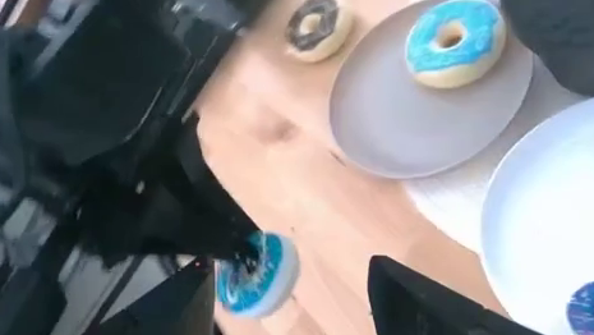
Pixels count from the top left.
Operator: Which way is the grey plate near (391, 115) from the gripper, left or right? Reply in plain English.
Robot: Relative to the gripper, the grey plate near (391, 115) is on the right.
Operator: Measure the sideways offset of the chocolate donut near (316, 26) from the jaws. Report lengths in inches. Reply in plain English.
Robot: The left/right gap between the gripper fingers and the chocolate donut near (316, 26) measures 2.1in right.
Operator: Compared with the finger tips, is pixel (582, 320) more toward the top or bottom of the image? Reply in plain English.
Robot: Pixel (582, 320) is closer to the bottom edge than the finger tips.
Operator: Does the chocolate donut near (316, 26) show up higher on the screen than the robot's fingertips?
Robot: Yes.
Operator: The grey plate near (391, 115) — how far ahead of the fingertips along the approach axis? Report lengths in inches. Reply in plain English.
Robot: The fingertips would come level with the grey plate near (391, 115) after a forward move of 12.7in.
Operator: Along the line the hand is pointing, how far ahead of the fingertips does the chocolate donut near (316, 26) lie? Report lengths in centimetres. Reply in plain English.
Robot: The gripper's remaining advance to be level with the chocolate donut near (316, 26) is 43.0cm.
